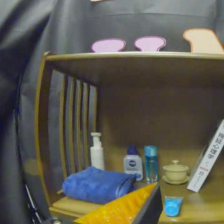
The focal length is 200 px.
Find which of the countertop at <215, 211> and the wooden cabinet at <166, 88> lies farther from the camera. The wooden cabinet.
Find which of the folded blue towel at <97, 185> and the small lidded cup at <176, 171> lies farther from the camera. The small lidded cup.
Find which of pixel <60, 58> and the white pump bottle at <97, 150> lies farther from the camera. The white pump bottle at <97, 150>.
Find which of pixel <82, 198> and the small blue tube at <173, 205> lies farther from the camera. Pixel <82, 198>.
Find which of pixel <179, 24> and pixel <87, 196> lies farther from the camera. Pixel <179, 24>.
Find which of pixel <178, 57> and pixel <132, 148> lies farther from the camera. Pixel <132, 148>.
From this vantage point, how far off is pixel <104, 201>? Approx. 44.0 cm.
